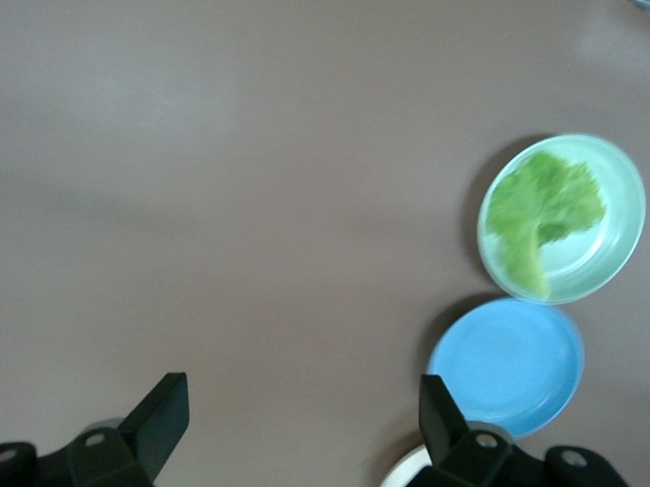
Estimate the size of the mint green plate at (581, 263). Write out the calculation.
True size ≈ 20.3 cm
Edge pixels: (497, 283), (626, 154)
Size in pixels = √((626 − 497)² + (283 − 154)²) = 182 px
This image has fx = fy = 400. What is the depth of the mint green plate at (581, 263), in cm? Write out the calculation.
Distance = focal length × true size ÷ size in pixels = 400 × 20.3 ÷ 182 = 44.6 cm
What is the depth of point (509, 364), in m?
0.512
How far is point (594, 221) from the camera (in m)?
0.459
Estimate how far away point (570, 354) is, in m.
0.503
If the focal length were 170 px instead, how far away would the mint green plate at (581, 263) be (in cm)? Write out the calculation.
Distance = focal length × true size ÷ size in pixels = 170 × 20.3 ÷ 182 = 19.0 cm
